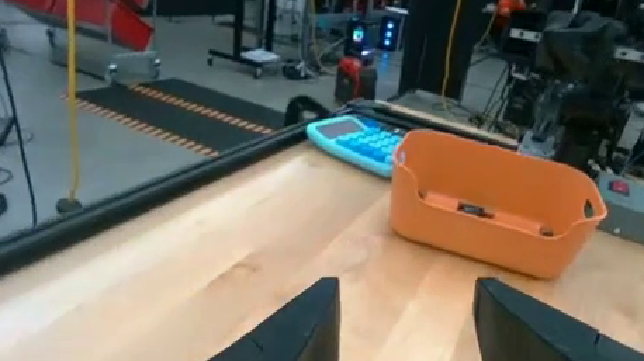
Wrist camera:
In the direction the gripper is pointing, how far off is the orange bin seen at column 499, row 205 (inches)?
Ignoring sideways offset, the orange bin seen at column 499, row 205 is ahead of the fingertips along the gripper's pointing direction by 16.1 inches.
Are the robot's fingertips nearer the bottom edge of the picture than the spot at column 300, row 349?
No.
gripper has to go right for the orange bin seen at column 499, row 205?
Yes.
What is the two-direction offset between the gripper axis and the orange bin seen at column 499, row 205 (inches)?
To line the gripper up with the orange bin seen at column 499, row 205 in its own frame, it should move 5.6 inches to the right and 4.2 inches down.
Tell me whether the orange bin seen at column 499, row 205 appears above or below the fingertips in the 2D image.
In the 2D image, the orange bin seen at column 499, row 205 is above the fingertips.
